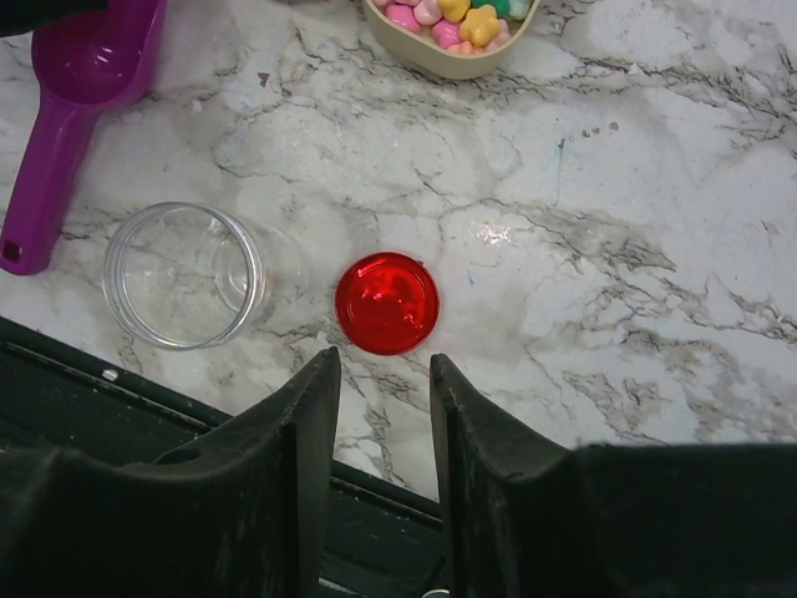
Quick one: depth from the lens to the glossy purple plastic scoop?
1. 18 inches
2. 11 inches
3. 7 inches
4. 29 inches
2. 11 inches

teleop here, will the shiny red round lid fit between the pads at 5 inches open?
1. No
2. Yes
2. Yes

